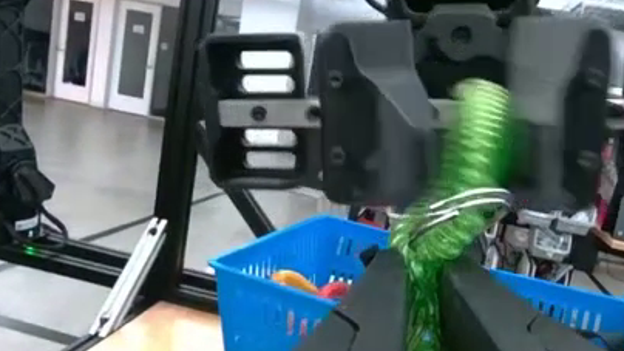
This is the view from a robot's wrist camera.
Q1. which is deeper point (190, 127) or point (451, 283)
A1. point (190, 127)

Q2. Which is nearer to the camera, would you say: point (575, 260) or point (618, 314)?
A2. point (618, 314)

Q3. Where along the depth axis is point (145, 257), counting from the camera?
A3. roughly 0.623 metres

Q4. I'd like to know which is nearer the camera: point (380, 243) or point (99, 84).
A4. point (380, 243)

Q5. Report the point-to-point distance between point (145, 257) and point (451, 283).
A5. roughly 0.590 metres

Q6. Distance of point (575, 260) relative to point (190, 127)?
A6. roughly 1.902 metres

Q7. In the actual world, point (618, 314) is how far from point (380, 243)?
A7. roughly 0.165 metres

